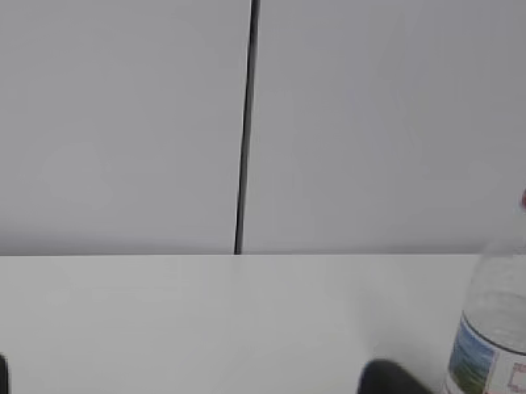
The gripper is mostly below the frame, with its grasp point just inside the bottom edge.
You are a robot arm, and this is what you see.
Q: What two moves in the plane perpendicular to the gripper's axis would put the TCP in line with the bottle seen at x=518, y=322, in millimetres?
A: right 195, then down 122
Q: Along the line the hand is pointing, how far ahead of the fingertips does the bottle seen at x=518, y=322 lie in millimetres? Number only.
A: 232
